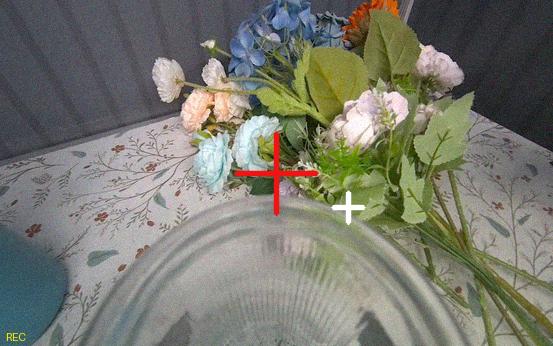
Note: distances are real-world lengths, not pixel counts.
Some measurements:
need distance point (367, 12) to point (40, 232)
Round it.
Around 52 cm.

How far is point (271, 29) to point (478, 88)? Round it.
roughly 46 cm

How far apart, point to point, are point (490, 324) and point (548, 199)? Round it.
I'd say 22 cm.

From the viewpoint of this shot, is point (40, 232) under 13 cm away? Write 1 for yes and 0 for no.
0

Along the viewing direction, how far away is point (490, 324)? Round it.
It's roughly 22 cm from the lens.

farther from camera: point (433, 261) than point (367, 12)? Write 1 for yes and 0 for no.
0

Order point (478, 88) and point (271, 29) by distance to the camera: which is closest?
Point (271, 29).

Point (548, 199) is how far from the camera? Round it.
The camera is 33 cm from point (548, 199).

